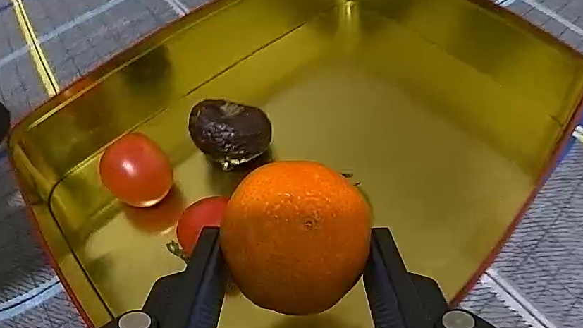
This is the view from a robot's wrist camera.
Identify the one closer to the camera: the orange located at x=295, y=235 or the red tomato located at x=134, y=166. Use a full sentence.
Comparing how far the orange located at x=295, y=235 and the red tomato located at x=134, y=166 are from the camera, the nearer is the orange.
Grasp planning: width of the orange located at x=295, y=235, in meters? Use a full sentence.
The orange located at x=295, y=235 is roughly 0.037 meters across.
